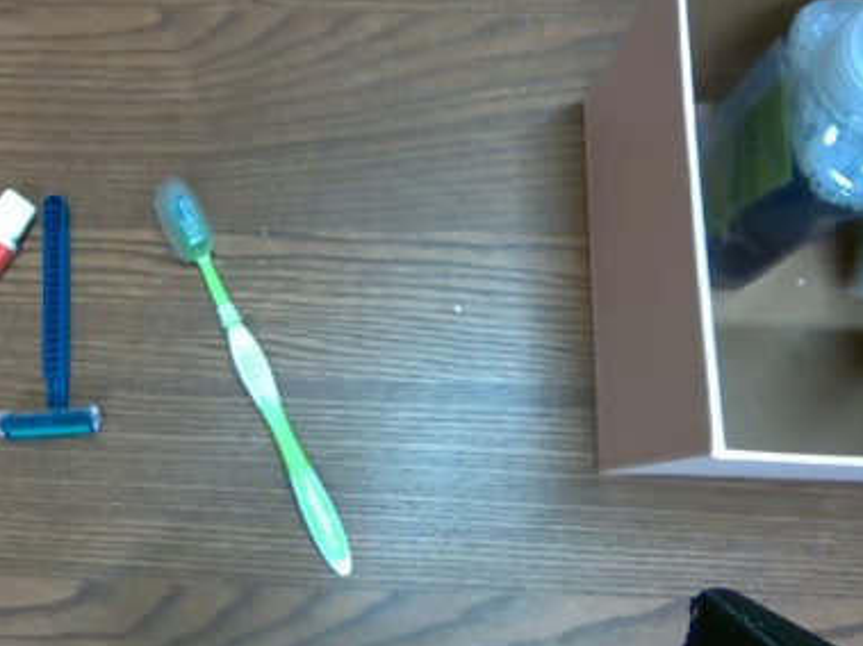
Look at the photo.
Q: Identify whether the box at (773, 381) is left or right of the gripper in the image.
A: Right.
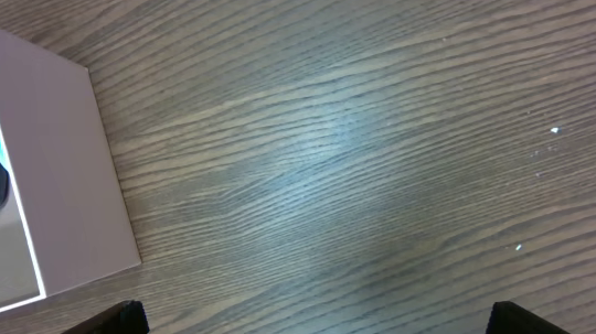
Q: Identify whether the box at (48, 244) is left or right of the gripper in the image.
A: Left.
